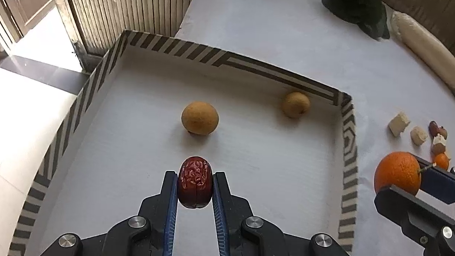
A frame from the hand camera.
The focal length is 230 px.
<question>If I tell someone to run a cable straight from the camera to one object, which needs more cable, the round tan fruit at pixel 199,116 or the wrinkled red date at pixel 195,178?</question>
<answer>the round tan fruit</answer>
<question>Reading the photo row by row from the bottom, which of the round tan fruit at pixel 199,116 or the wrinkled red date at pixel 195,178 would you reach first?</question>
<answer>the wrinkled red date</answer>
